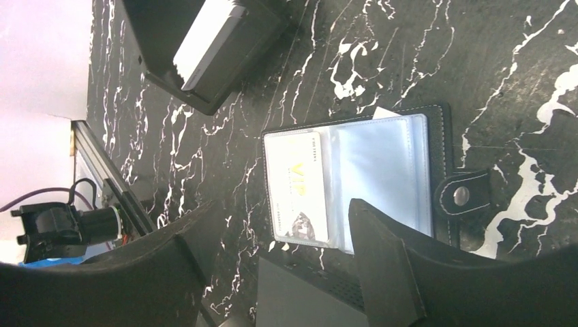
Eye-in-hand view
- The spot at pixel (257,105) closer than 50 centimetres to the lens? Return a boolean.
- True
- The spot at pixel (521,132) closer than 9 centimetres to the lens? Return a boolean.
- False
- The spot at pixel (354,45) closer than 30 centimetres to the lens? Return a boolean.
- True
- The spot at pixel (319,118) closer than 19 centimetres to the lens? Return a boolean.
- False
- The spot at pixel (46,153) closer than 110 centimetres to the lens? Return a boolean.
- True
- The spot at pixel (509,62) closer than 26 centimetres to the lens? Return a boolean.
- True
